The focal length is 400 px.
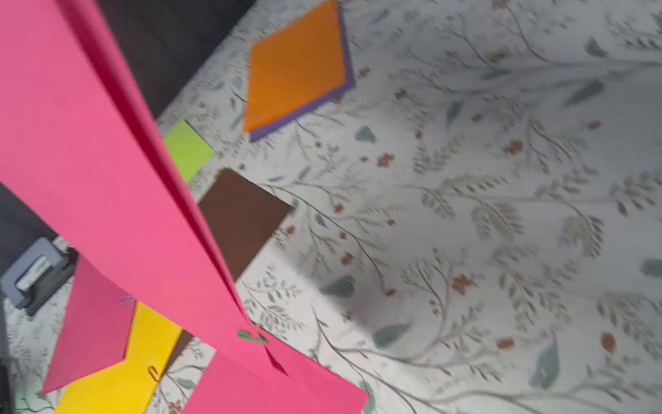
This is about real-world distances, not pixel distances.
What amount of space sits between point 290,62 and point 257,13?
22.9cm

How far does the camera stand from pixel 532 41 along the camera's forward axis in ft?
1.254

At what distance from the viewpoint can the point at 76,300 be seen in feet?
1.682

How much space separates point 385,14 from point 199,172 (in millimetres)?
305

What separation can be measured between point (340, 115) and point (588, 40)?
0.739ft

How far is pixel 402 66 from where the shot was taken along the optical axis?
453 millimetres

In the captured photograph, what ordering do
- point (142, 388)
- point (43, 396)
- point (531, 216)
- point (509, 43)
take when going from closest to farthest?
point (531, 216) → point (142, 388) → point (509, 43) → point (43, 396)

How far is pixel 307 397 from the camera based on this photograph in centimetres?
28.3

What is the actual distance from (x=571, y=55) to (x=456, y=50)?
10.7 centimetres

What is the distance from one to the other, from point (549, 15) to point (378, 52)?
172 mm

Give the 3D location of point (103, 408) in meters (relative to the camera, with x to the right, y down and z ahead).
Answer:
(-0.233, 0.191, 0.374)

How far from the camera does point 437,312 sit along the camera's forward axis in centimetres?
27.8

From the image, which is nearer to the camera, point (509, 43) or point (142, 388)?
point (142, 388)

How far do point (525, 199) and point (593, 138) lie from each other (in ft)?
0.198

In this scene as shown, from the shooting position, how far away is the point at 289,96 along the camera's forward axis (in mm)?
535

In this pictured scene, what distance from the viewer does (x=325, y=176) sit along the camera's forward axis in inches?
16.24

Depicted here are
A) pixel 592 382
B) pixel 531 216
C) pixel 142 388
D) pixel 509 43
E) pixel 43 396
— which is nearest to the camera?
pixel 592 382

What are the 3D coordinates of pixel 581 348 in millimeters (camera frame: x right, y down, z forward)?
(139, 75, 229)

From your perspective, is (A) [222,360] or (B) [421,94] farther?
(B) [421,94]

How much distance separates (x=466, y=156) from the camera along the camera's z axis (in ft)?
1.128

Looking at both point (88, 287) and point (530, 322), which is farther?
point (88, 287)

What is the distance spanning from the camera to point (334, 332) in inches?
12.02

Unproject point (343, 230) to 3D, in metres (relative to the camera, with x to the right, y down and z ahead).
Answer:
(0.009, 0.021, 0.360)
